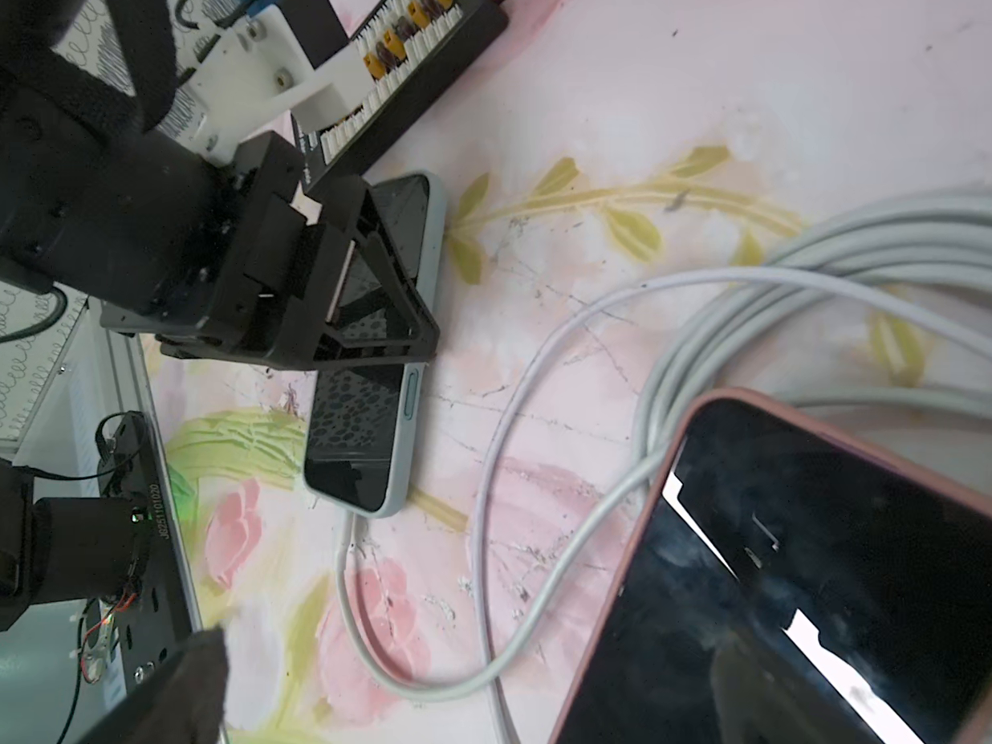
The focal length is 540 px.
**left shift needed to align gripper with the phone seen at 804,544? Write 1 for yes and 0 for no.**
0

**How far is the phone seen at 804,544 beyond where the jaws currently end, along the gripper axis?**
3.1 centimeters

